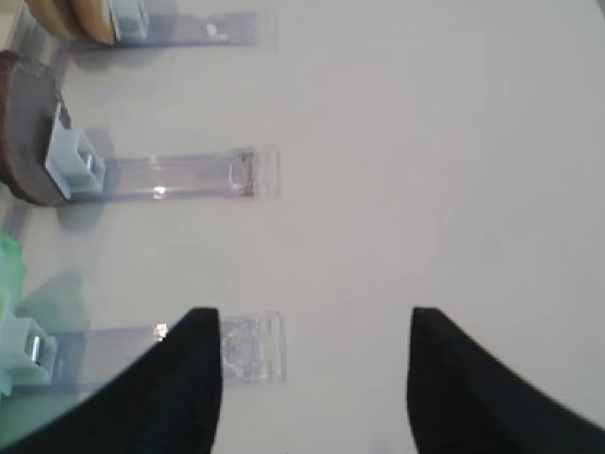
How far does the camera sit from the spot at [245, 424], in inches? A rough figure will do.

12 inches.

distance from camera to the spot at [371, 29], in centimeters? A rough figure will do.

47 centimeters.

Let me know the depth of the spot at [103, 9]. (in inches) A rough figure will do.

16 inches.

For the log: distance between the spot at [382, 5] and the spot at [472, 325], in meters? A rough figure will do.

0.29 meters.

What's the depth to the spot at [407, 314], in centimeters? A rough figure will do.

33 centimeters.

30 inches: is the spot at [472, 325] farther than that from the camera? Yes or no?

No.

